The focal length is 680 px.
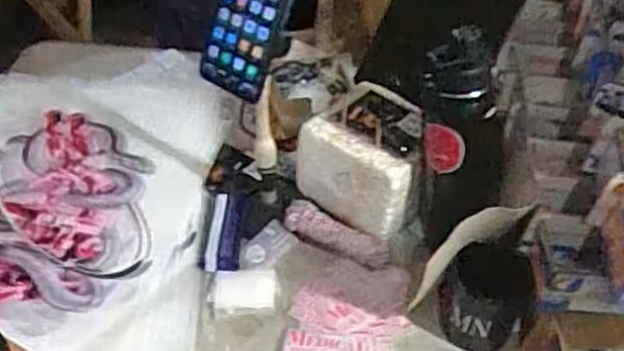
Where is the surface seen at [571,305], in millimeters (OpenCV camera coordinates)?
(259, 130, 663)

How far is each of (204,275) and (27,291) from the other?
0.194 m

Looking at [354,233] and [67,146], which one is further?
[67,146]

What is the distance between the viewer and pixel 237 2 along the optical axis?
654mm

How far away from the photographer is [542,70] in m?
0.880

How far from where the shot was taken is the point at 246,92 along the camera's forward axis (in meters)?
0.668

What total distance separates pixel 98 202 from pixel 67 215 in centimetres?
4.0

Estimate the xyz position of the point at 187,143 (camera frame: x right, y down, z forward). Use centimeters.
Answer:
(-17.8, -4.5, 98.1)

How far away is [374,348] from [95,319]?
307 mm

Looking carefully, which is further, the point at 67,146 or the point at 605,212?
the point at 67,146

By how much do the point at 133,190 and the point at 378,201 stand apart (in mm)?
325

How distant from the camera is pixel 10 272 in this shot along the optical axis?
78.8 centimetres

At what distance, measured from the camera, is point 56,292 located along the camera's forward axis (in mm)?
777

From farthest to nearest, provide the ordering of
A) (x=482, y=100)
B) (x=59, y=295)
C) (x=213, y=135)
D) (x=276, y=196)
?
(x=213, y=135)
(x=276, y=196)
(x=59, y=295)
(x=482, y=100)

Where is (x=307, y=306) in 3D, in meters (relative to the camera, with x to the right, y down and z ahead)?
(-0.005, 0.150, 0.777)

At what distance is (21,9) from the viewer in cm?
222.4

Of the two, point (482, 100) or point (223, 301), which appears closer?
point (482, 100)

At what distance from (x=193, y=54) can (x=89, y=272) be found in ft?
1.449

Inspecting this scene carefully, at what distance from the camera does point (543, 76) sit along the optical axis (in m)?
0.867

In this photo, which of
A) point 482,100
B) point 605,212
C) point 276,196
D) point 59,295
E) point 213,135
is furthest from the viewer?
point 213,135

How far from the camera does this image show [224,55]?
68.1 centimetres

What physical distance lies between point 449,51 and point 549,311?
28.3cm

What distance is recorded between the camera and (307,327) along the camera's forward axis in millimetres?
754
